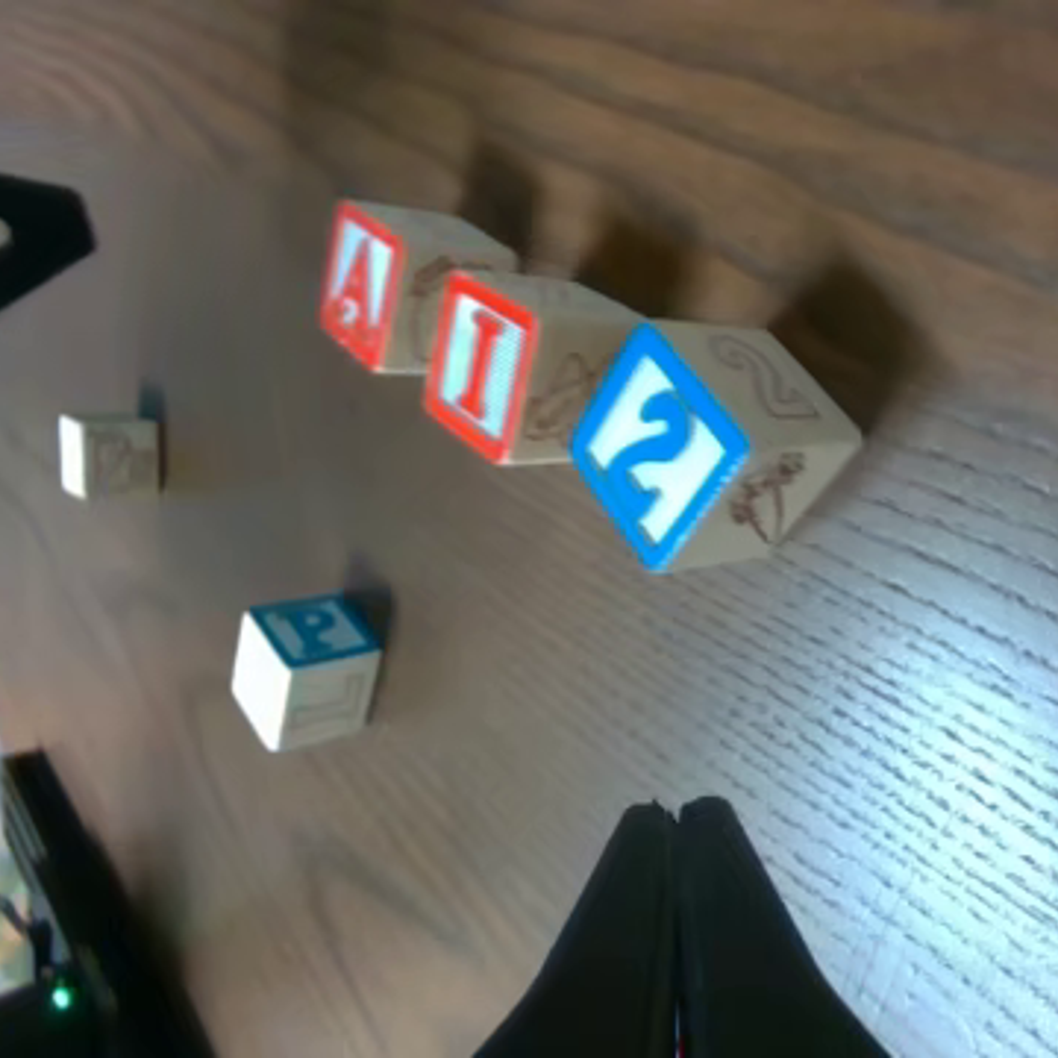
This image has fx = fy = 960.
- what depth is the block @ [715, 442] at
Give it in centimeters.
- 13.9 centimeters.
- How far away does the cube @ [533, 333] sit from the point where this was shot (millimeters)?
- 166 millimeters.
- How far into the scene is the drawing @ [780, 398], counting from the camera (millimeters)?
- 149 millimeters.
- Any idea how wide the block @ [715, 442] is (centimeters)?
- 4.1 centimeters.
